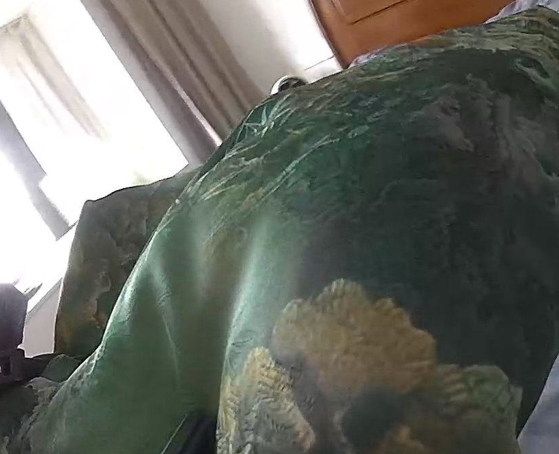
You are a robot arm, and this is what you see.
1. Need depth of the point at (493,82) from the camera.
approximately 11.6 cm
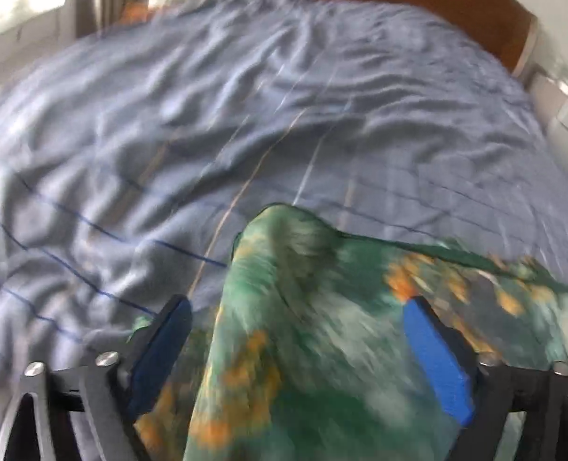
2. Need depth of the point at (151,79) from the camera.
approximately 38.2 cm
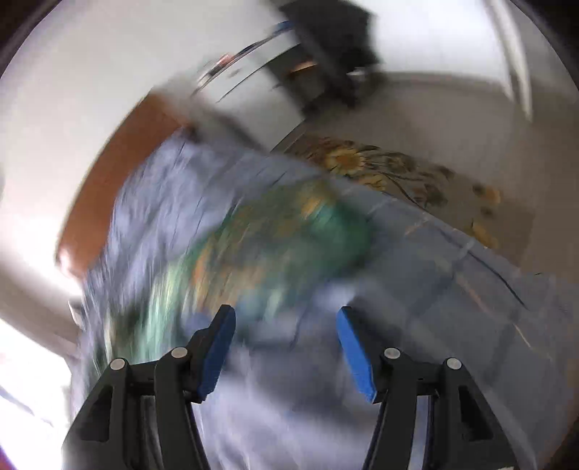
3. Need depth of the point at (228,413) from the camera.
approximately 14.5 cm
